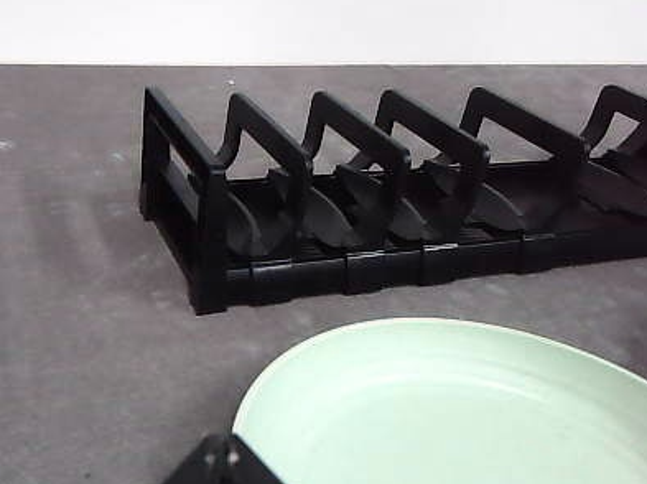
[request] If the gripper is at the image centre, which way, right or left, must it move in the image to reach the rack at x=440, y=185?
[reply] Right.
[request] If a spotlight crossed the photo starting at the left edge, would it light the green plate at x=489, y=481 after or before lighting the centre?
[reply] After.
